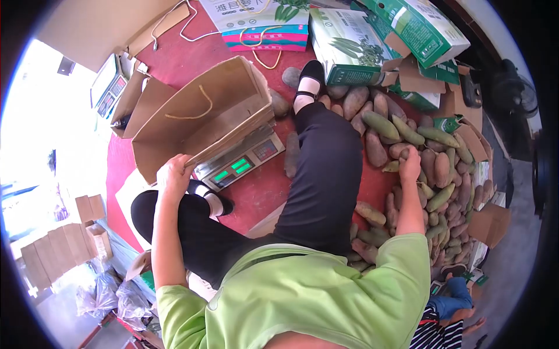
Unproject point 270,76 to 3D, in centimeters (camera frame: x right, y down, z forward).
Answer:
(-1.6, -40.3, 66.5)

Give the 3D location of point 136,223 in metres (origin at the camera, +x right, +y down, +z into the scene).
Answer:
(-0.321, 0.117, 0.310)

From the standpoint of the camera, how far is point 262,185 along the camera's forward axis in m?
0.720

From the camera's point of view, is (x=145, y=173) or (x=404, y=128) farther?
(x=404, y=128)

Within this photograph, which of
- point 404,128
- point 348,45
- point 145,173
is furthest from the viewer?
point 404,128

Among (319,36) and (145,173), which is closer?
(145,173)

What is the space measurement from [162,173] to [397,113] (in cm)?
81.1

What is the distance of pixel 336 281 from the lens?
231 millimetres

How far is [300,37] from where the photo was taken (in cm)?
52.0

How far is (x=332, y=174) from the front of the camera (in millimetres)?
297

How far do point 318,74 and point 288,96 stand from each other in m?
0.152

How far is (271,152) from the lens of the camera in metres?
0.672

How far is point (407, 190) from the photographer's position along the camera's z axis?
38.3 centimetres

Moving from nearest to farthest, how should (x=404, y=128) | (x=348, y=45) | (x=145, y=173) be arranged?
(x=145, y=173)
(x=348, y=45)
(x=404, y=128)

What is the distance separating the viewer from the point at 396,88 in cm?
55.1

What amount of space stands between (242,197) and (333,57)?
2.071 feet

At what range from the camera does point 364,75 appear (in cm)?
48.8

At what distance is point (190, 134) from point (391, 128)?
75.1cm

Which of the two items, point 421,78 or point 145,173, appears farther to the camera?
point 421,78

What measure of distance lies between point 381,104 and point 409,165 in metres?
0.271

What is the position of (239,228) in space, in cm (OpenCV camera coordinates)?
(-15.7, 24.4, 76.5)

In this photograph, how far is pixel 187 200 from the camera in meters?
0.529

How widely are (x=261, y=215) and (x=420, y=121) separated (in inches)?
34.41
